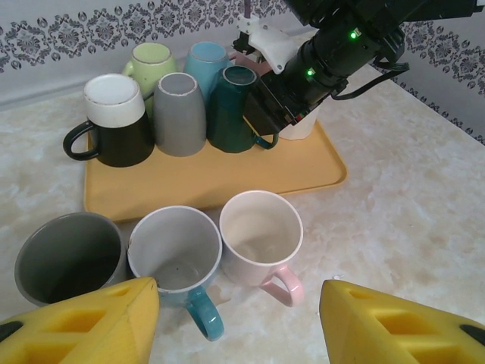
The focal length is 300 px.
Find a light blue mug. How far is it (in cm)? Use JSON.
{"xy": [176, 242], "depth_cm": 31.4}
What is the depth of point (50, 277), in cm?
26.2
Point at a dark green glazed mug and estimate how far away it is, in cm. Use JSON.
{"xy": [229, 133], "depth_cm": 43.9}
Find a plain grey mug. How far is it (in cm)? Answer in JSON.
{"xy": [179, 108], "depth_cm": 39.1}
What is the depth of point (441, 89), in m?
0.65
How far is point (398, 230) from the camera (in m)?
0.42
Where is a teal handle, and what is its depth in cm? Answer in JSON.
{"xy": [201, 307], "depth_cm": 24.9}
